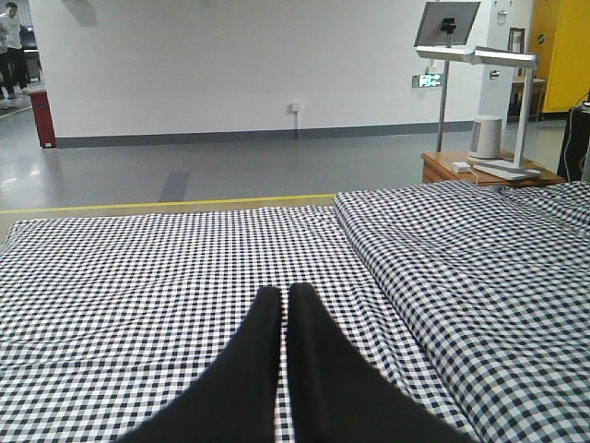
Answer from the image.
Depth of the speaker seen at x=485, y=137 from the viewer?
1.919 meters.

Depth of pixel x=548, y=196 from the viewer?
1.441 meters.

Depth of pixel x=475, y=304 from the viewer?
0.822 meters.

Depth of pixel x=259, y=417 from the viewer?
0.064 meters.

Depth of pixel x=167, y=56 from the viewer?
4.271 meters.

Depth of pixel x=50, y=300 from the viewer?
1.004 meters.

